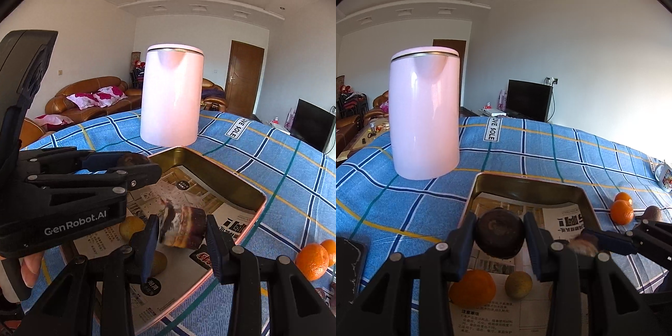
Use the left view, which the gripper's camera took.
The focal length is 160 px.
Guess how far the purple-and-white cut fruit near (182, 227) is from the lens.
Around 104 mm

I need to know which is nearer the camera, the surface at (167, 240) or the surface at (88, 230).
The surface at (88, 230)

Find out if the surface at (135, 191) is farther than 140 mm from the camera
Yes

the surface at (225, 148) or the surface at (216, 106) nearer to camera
The surface at (225, 148)

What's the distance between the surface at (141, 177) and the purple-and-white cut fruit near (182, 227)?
Around 49 mm

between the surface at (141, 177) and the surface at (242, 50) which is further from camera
The surface at (242, 50)

